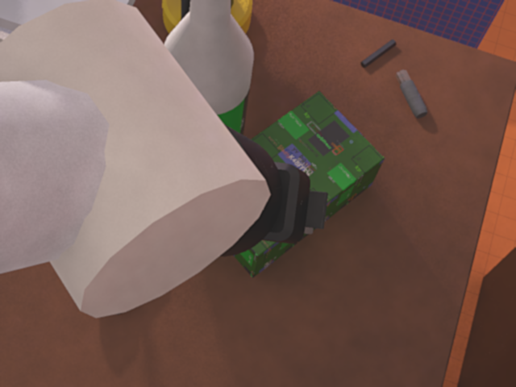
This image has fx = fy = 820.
1. camera to the plug at (411, 94) distance pls
Depth: 88.7 cm.
2. camera to pixel (374, 343) distance pls
Depth: 78.5 cm.
3. camera to pixel (392, 318) distance pls
Depth: 79.6 cm.
4. camera to pixel (321, 166) distance pls
Depth: 78.6 cm.
5. camera to pixel (353, 190) distance pls
Depth: 81.1 cm.
